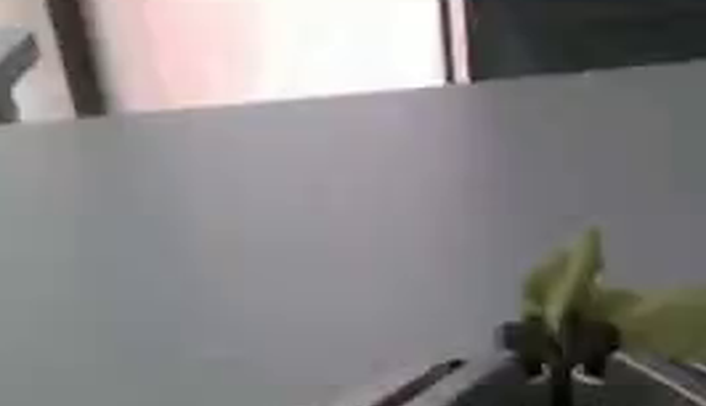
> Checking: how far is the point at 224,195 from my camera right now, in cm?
Depth: 43.6 cm.
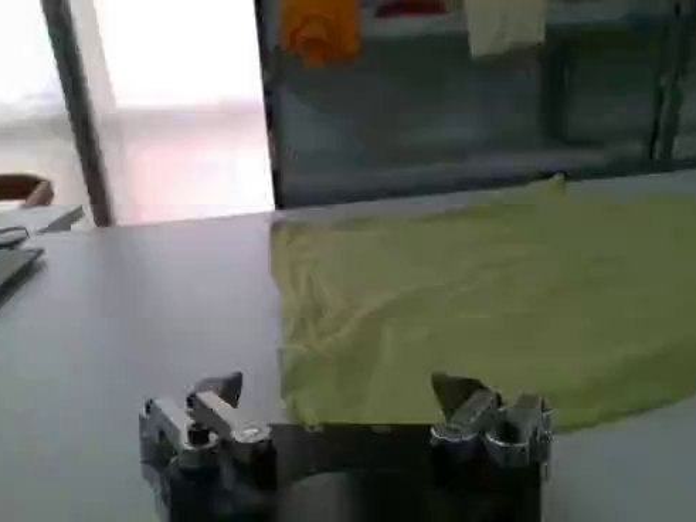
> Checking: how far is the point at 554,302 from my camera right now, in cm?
Depth: 36.3 cm.
